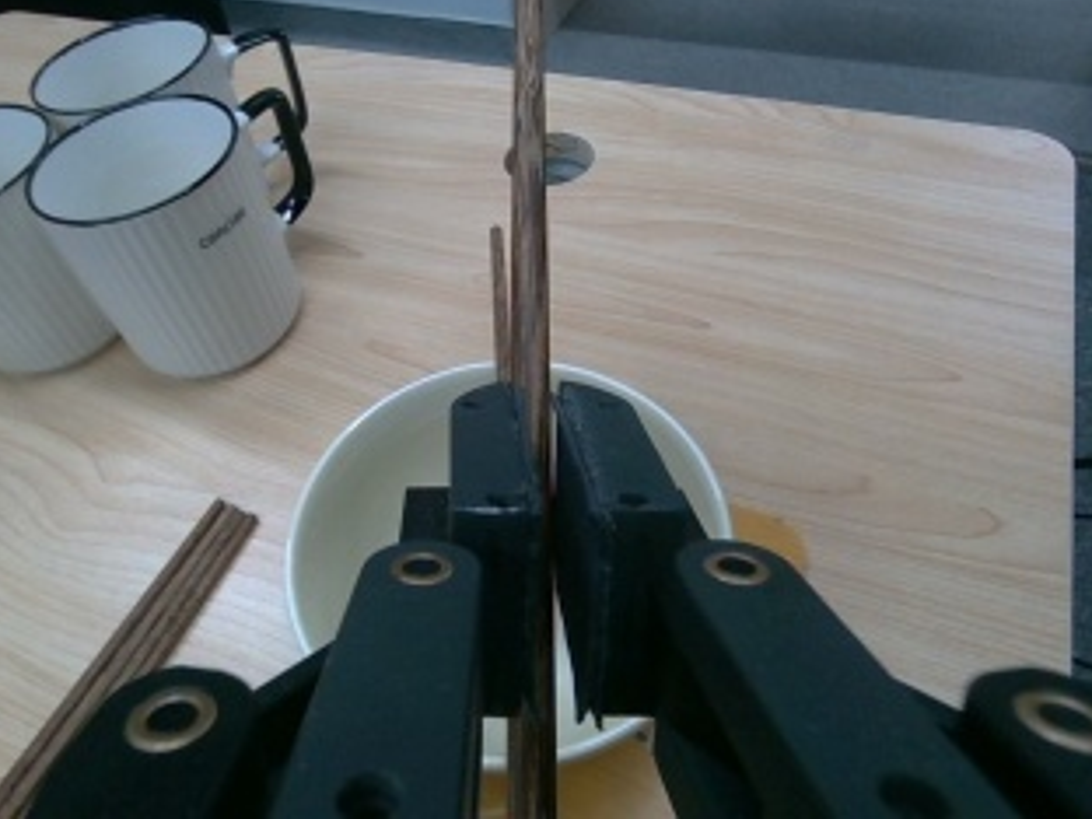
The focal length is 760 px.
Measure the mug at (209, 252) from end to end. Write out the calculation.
True size ≈ 12.0 cm
Opposite edges: (134, 103), (260, 354)
Size in pixels = √((260 − 134)² + (354 − 103)²) = 281 px
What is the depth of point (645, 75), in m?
1.515
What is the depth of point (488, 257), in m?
0.378
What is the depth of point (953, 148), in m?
0.382
